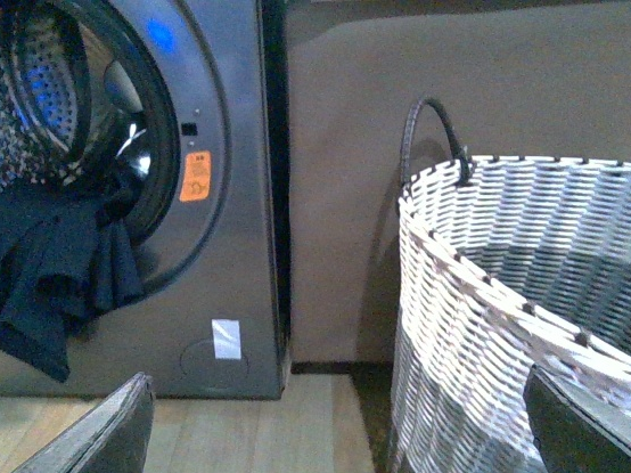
How far is the woven grey-and-white basket near <518, 341> from my fingertips (centimeters)? Number only. 22.8
